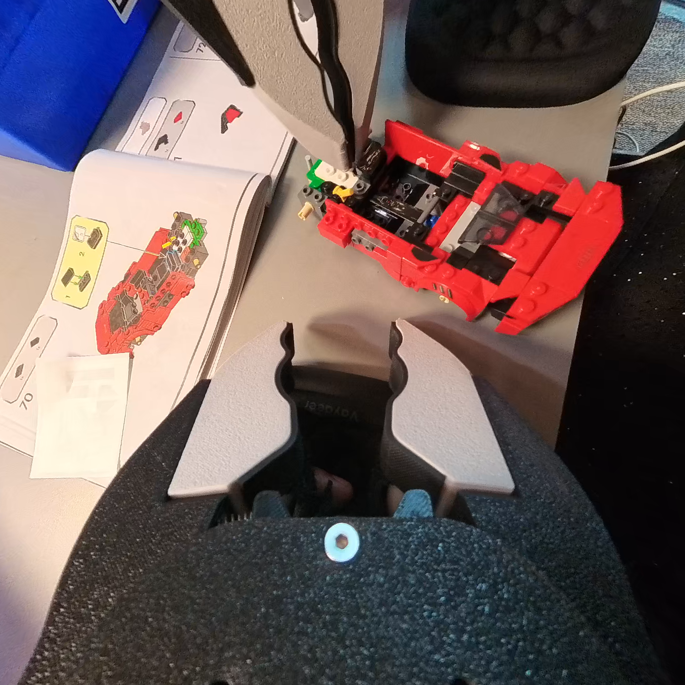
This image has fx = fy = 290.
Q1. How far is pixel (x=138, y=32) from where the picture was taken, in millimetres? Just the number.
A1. 218

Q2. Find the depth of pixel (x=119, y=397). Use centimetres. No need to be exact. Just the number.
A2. 16

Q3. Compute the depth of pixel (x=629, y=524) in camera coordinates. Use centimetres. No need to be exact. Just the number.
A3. 12

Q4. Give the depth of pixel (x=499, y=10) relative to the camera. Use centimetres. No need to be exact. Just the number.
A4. 15

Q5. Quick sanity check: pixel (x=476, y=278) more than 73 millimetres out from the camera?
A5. Yes

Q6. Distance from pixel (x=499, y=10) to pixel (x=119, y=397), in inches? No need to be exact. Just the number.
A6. 12

